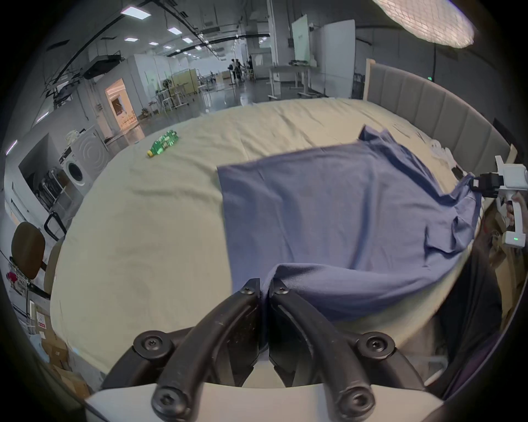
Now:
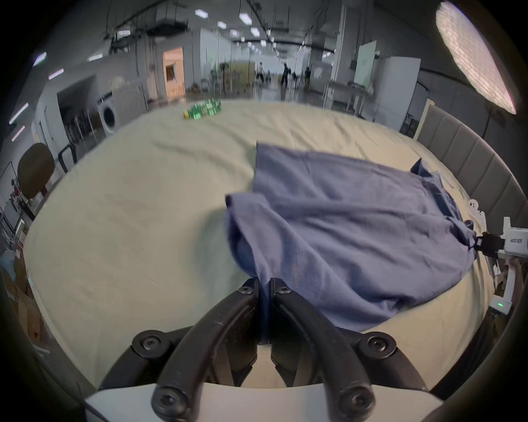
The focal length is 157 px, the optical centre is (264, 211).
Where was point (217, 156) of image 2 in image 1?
[190, 189]
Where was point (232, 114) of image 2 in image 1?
[189, 139]
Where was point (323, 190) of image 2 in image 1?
[275, 192]
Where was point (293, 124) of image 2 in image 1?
[243, 133]
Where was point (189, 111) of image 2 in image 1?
[152, 149]
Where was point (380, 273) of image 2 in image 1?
[330, 240]
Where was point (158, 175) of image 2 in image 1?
[152, 220]
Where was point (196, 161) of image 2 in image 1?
[176, 199]
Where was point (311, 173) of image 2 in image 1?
[264, 181]
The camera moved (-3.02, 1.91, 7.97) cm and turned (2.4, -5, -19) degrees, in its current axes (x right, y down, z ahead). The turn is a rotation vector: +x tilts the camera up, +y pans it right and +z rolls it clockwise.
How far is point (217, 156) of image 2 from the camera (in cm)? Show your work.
Same point in image 1: (190, 189)
Lens distortion: too large to triangulate
Depth by eye: about 27.6 cm
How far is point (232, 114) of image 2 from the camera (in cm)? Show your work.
Same point in image 1: (189, 139)
Lens distortion: too large to triangulate
Depth by eye: about 49.8 cm
